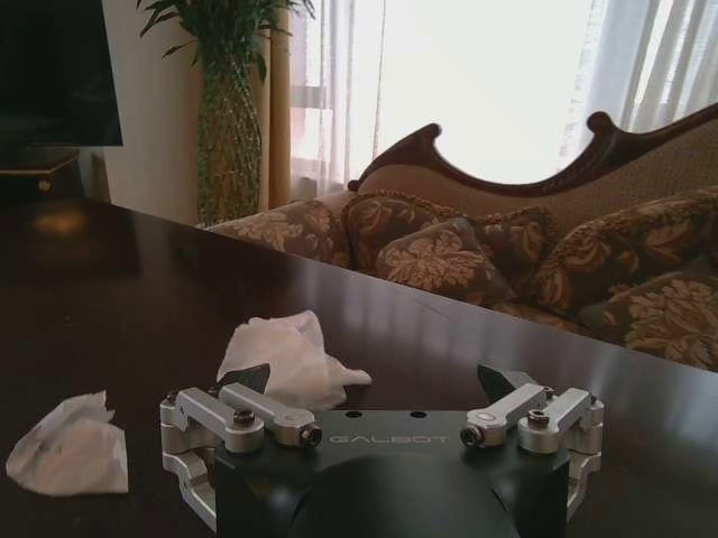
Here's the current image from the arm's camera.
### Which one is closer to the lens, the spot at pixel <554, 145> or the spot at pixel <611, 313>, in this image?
spot at pixel <611, 313>

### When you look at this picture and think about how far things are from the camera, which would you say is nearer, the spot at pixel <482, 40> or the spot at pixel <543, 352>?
spot at pixel <543, 352>

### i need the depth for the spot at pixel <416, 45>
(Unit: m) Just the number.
2.12

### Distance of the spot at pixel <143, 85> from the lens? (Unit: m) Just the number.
2.39

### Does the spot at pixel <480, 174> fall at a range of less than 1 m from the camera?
no

